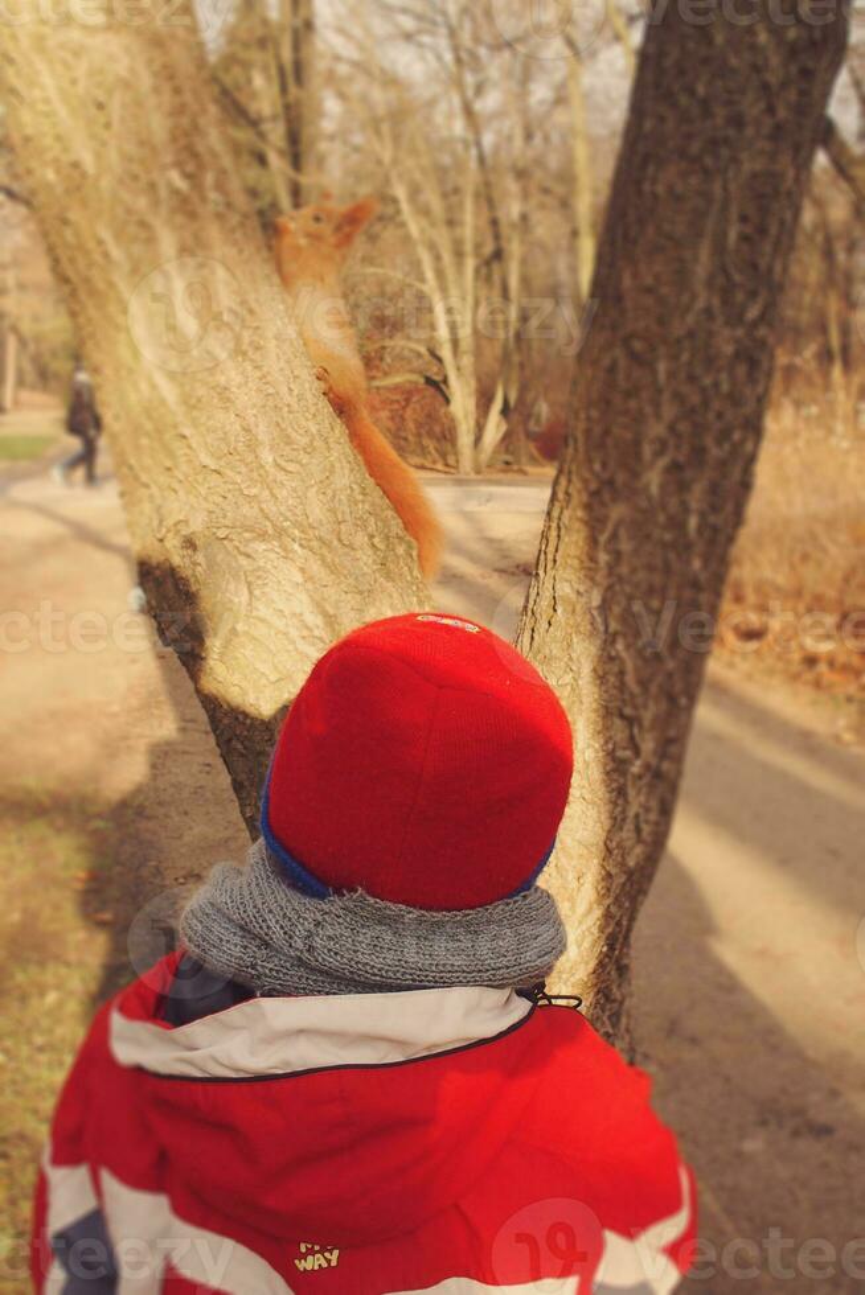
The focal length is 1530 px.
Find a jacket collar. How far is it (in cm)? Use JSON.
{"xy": [316, 1034], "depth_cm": 97.7}
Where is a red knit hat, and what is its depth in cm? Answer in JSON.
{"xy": [418, 767], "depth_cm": 96.4}
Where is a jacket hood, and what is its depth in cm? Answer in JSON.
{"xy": [332, 1101], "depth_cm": 96.3}
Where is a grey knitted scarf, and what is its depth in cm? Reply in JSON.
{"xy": [360, 936], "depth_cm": 98.0}
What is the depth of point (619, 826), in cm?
126.6
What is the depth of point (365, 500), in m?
1.168
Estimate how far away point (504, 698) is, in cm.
97.8
